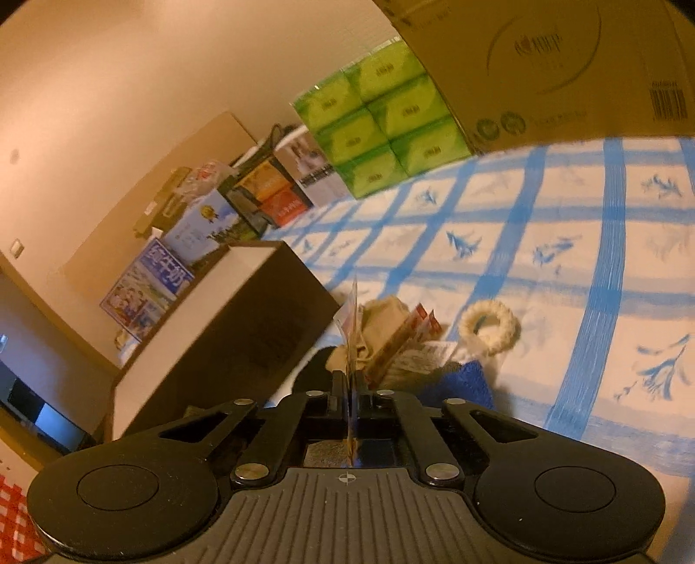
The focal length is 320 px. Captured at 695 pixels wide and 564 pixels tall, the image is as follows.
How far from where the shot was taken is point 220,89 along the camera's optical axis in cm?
151.6

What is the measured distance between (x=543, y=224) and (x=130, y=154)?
1.92m

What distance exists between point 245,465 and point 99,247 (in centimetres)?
180.9

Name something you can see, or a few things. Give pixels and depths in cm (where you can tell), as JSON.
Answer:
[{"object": "white ring-shaped scrunchie", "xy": [489, 326]}, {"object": "blue cloth", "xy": [465, 382], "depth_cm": 18.5}, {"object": "thin printed packet", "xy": [353, 321]}, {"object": "brown box", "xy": [243, 330], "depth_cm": 34.1}, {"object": "beige cloth", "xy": [382, 317], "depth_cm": 32.6}]

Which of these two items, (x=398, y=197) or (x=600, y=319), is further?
(x=398, y=197)

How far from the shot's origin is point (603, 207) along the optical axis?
0.816 feet

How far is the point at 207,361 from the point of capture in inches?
12.65

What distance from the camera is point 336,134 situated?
1.867 feet

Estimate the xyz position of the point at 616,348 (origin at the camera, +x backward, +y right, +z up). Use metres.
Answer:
(-0.170, 0.192, -0.034)

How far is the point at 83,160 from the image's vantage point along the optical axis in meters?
1.21

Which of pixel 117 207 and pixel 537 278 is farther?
pixel 117 207

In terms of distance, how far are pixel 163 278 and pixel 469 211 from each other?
88.7cm

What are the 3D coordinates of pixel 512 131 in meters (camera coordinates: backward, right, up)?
(-0.409, 0.258, 0.263)

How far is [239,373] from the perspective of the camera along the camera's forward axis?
344mm

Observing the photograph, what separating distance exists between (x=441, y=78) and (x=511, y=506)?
0.54 m

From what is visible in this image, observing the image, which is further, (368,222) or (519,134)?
(368,222)

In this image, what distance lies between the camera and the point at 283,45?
1060mm

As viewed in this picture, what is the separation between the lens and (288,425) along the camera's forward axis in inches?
3.02
